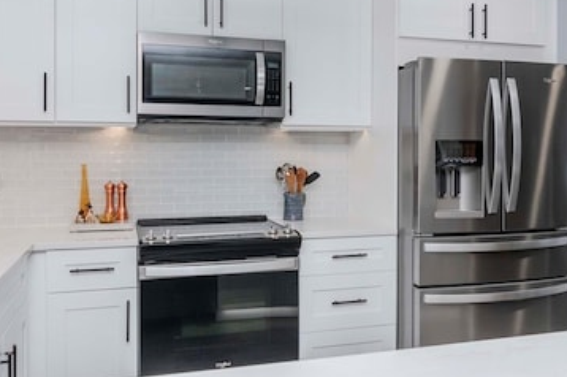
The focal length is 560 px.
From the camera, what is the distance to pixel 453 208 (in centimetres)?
282

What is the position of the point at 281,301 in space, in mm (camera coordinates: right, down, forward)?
(-9, 543, 2738)

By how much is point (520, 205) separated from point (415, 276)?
0.65 meters

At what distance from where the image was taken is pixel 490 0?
9.78 feet

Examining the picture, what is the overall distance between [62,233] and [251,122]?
109 centimetres

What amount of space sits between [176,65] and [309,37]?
2.47 feet

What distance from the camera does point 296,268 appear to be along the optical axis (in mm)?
2738

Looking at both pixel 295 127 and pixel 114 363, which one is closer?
pixel 114 363

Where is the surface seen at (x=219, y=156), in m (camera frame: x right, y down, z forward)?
(-0.36, -0.19, 3.22)

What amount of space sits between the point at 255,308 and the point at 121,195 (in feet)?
3.18

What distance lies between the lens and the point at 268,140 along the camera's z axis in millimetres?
3294

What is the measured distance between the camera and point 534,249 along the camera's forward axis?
2863 mm

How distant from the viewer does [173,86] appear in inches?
108

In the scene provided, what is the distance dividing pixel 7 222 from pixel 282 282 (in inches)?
57.4

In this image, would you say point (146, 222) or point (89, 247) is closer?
point (89, 247)

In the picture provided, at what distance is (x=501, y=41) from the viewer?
3035 millimetres

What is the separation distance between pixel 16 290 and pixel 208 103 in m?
1.19

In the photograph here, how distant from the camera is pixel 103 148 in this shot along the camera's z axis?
305 cm

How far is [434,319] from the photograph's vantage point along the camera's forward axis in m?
2.77

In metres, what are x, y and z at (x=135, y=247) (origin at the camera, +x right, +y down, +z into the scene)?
(-0.66, 0.26, 2.56)
